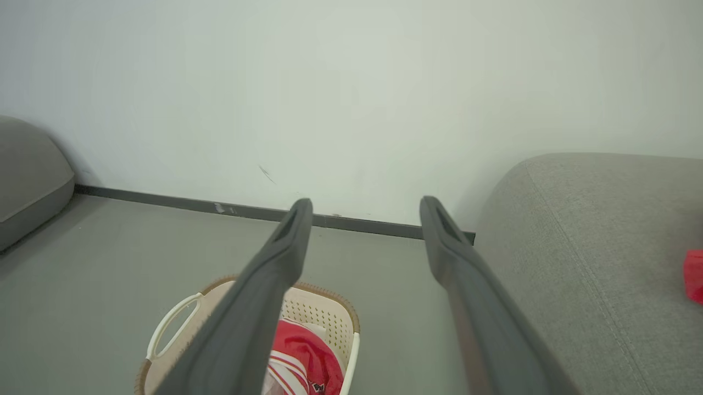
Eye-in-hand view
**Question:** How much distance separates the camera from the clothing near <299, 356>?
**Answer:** approximately 42.4 centimetres

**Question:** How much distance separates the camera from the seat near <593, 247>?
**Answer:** approximately 27.7 centimetres

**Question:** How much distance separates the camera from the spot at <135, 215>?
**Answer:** approximately 89.1 centimetres

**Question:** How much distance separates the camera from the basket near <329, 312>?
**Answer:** approximately 47.1 centimetres

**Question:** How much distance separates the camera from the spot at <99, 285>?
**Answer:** approximately 66.2 centimetres

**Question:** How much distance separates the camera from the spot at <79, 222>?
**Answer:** approximately 86.7 centimetres

